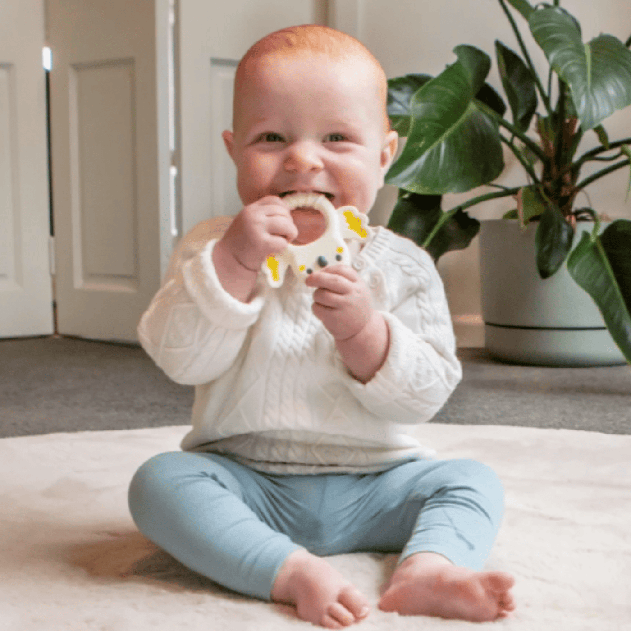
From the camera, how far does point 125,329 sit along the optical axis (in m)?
2.60

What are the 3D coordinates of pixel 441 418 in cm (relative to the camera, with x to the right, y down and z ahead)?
(24, 20, 159)

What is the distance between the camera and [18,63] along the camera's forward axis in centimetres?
270

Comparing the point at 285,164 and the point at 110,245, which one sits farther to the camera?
the point at 110,245

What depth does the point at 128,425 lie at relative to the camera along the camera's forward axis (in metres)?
1.52

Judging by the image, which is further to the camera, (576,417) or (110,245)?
(110,245)

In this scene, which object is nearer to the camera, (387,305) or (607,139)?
(387,305)

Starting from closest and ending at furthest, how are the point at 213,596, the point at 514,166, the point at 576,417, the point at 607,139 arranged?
the point at 213,596 → the point at 576,417 → the point at 607,139 → the point at 514,166

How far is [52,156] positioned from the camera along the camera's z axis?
2725mm

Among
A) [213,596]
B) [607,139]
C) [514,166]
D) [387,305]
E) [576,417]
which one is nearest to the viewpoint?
[213,596]

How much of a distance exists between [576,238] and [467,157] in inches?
17.5

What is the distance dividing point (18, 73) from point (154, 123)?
612 mm

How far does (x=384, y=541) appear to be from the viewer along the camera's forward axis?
2.80 feet

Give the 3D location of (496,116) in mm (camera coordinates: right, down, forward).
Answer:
(430, -473, 1970)

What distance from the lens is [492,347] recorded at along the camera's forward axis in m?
2.30

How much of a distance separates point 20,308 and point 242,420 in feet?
7.07

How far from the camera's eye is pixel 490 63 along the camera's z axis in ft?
6.66

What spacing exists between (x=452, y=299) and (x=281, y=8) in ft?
3.39

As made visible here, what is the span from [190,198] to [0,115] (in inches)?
31.2

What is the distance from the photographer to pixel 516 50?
2527mm

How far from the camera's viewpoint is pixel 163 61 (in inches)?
94.3

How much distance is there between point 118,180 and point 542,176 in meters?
1.26

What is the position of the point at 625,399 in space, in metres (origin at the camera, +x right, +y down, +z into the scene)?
(0.66, 0.18, 1.77)
